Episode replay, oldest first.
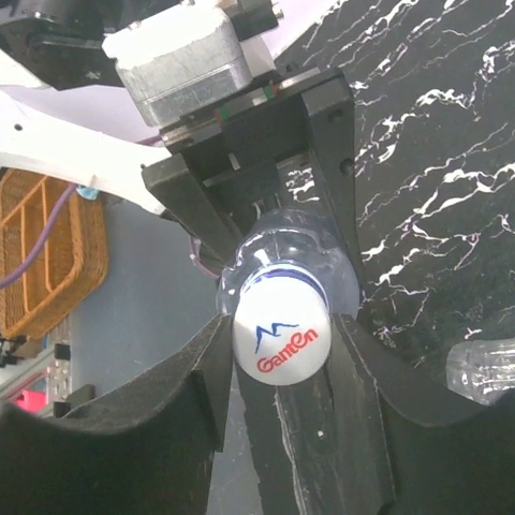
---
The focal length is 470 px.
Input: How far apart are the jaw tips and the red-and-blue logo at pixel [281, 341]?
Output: About 0.7 centimeters straight-line.
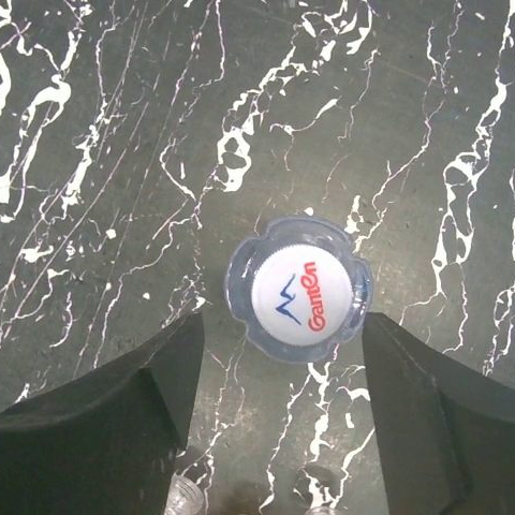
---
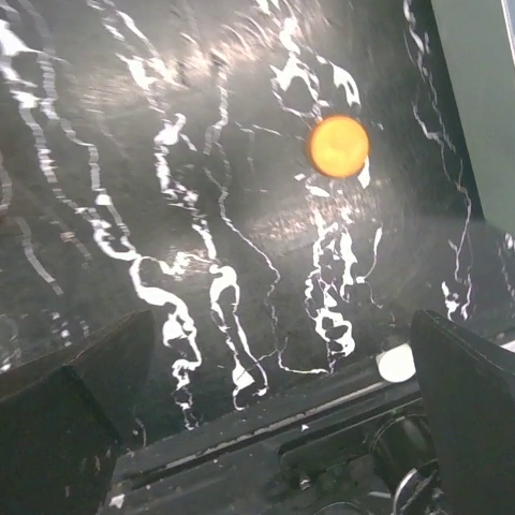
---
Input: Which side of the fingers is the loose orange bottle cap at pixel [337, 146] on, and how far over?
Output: 3.5 centimeters right.
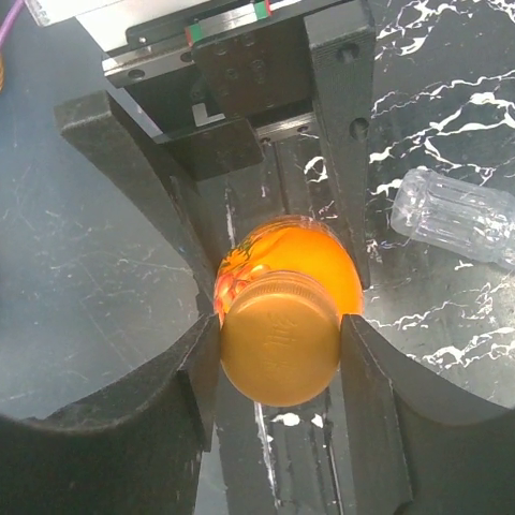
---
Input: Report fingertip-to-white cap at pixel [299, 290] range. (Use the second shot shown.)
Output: The white cap at pixel [299, 290] is 1.4 centimeters away.
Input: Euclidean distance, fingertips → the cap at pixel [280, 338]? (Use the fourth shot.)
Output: My estimate: 0.6 centimeters.
